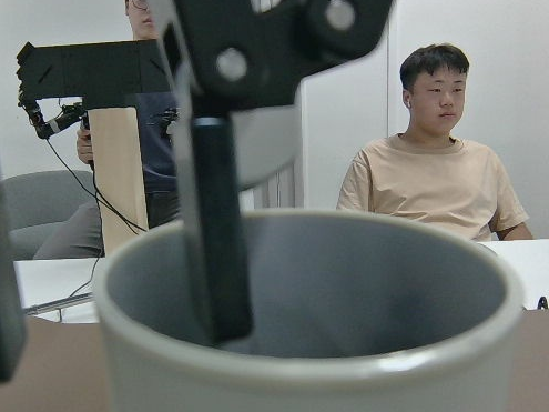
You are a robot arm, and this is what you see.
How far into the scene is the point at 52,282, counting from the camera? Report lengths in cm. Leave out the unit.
117.5
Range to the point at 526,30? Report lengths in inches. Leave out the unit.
96.7
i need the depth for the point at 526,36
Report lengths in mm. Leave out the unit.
2459
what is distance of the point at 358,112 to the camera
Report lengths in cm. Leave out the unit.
253.4
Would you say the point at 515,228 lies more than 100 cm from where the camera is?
Yes.
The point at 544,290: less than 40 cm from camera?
No.
